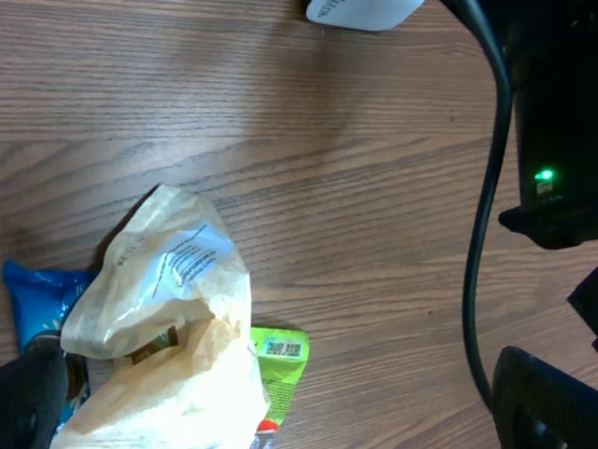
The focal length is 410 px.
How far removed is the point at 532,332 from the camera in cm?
47.9

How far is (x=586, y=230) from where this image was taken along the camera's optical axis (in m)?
0.153

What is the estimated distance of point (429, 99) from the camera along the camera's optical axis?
15.51 inches

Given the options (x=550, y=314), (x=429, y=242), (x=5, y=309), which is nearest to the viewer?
(x=5, y=309)

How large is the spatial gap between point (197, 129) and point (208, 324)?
14.9 cm

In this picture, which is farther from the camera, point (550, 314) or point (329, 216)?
point (550, 314)

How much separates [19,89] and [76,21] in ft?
0.197

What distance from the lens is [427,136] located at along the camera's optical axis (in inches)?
15.61

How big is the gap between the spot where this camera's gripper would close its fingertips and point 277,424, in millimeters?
273

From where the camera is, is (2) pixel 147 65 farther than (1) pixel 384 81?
No

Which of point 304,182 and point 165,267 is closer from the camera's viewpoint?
point 165,267

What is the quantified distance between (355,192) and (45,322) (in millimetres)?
261

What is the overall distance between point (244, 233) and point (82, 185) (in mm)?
124

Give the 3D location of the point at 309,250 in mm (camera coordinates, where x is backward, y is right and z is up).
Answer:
(-351, 9, -22)

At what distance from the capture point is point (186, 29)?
0.296 metres

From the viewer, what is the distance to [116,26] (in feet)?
0.904

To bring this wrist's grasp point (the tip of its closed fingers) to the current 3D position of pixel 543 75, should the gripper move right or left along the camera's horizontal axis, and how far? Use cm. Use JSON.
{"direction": "right", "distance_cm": 9.7}

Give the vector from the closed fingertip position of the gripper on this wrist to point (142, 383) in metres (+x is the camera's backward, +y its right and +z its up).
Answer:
(-0.120, -0.078, -0.053)

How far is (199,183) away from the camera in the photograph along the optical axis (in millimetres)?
307

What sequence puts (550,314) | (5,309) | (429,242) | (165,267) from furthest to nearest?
1. (550,314)
2. (429,242)
3. (5,309)
4. (165,267)

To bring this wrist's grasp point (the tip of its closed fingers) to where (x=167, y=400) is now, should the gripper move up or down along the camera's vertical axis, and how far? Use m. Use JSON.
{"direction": "down", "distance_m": 0.059}

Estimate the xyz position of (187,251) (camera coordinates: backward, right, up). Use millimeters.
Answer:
(-246, -69, -17)

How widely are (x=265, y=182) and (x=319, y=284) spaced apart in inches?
3.99

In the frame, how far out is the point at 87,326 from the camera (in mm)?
233

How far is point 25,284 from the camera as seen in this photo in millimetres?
254

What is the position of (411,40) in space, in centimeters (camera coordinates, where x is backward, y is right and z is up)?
(-38.1, 10.4, 17.0)
